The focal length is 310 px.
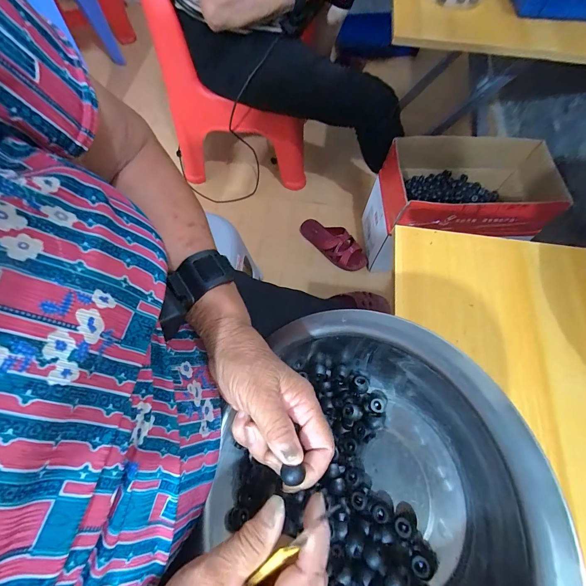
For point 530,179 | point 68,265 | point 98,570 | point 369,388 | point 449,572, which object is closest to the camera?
point 68,265

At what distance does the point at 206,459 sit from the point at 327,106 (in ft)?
2.741

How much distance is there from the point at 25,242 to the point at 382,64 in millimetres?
1826

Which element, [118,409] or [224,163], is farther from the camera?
[224,163]

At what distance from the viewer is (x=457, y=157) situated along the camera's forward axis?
2.689ft

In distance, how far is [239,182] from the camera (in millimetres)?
1139

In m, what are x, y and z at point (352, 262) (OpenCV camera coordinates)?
(0.180, -0.093, 0.928)

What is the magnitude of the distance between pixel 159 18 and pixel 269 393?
0.859 m

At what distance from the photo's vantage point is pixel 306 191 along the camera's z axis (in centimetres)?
108.0

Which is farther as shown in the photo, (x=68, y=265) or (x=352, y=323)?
(x=352, y=323)

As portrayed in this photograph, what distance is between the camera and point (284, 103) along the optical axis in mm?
806

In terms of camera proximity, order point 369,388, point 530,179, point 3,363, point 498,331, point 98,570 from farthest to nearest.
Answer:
point 530,179 > point 498,331 > point 369,388 > point 98,570 > point 3,363

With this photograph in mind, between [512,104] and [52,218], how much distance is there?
5.424 ft

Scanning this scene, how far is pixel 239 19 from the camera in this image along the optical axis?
0.641 m

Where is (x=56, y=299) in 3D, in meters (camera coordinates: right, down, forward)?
(-0.112, 0.003, 0.146)

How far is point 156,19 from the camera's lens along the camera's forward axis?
68.7cm

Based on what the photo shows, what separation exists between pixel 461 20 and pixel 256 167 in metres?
0.662

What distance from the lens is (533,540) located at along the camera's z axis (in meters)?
0.172

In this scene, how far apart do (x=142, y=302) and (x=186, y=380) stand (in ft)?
0.301

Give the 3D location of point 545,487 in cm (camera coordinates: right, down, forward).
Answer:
(13.8, 10.6, 16.8)

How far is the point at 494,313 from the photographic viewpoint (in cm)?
36.4

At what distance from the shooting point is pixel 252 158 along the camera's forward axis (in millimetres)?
1066

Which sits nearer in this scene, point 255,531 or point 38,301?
point 38,301
